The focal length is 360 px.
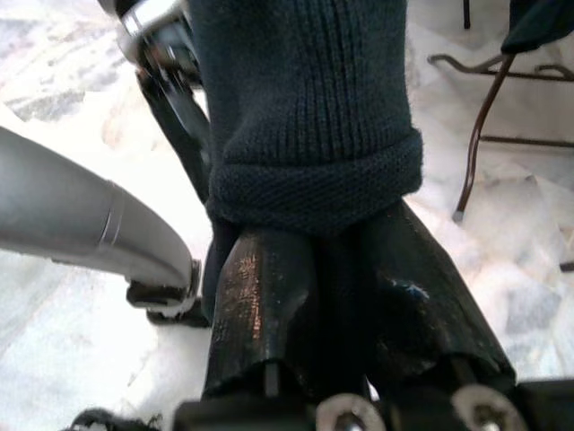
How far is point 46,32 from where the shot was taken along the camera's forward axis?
1112 millimetres

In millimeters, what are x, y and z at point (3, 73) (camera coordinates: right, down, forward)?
(-819, -404, 1043)

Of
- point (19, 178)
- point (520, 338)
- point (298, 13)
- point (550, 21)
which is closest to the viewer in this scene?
point (298, 13)

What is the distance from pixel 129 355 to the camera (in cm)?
77.6

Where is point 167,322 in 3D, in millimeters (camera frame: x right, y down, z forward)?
(-266, 245, 805)

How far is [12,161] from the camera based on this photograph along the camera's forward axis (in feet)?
0.85

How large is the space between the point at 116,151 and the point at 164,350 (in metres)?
0.54

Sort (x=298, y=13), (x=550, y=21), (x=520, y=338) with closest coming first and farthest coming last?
(x=298, y=13) < (x=550, y=21) < (x=520, y=338)

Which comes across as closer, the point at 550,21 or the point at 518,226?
the point at 550,21

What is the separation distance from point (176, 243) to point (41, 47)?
103.7 cm

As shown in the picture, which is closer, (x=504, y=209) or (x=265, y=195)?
(x=265, y=195)

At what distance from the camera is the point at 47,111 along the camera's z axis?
1005 mm

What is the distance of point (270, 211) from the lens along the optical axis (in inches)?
2.55

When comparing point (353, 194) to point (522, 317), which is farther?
point (522, 317)

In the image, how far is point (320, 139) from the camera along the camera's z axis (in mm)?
62

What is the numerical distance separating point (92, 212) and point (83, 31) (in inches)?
42.93

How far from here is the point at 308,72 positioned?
6.2cm

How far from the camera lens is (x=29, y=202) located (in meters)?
0.27

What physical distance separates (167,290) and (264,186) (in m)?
0.45

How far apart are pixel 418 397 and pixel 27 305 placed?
97.6cm

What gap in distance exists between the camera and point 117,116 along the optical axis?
1.02 metres

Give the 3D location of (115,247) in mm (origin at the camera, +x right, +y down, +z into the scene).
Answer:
(-163, 33, 343)
